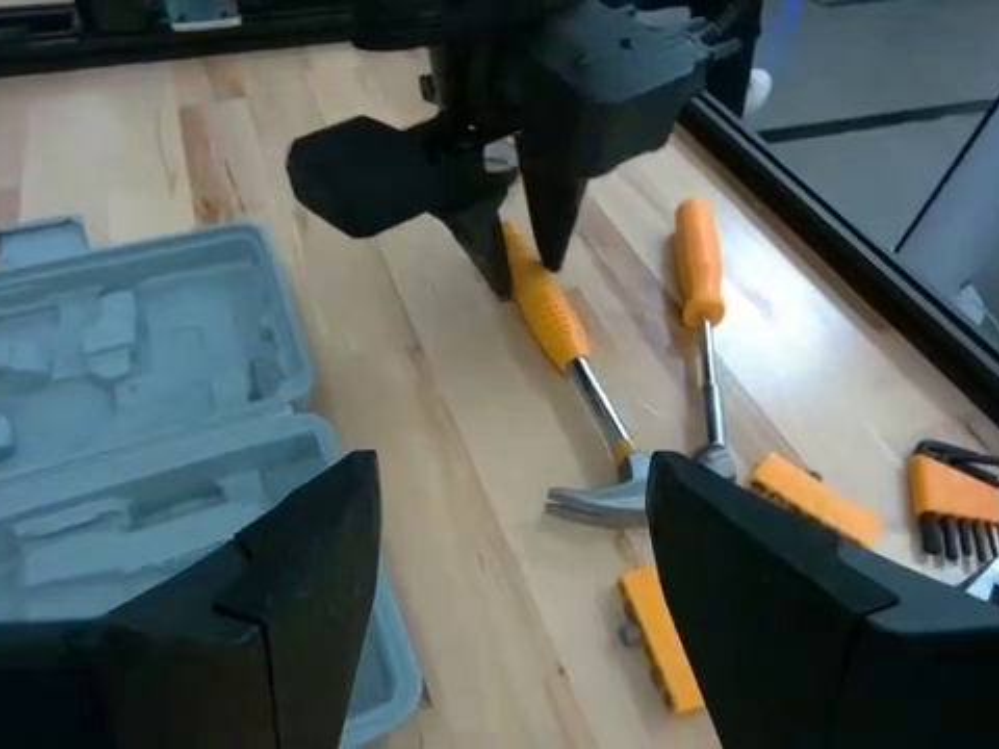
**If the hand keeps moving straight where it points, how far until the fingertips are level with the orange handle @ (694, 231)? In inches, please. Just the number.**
11.1

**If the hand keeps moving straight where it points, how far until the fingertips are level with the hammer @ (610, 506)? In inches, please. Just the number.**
5.2

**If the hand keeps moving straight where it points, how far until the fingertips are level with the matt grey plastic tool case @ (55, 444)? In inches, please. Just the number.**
5.8

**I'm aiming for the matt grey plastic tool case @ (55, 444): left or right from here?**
left

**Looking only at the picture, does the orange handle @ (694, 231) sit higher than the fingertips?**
Yes.

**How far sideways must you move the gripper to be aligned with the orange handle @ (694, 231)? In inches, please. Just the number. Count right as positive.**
4.4

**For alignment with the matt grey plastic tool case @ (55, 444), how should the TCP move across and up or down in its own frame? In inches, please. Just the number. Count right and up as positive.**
-7.0, -2.6

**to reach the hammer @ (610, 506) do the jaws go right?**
Yes.

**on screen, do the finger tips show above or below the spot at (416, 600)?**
Above.

